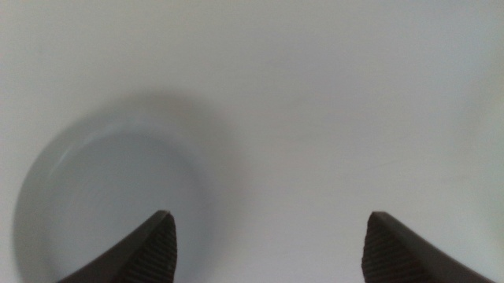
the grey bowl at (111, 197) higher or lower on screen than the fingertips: Higher
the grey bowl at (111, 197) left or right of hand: Left
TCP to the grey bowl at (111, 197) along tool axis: 172 mm
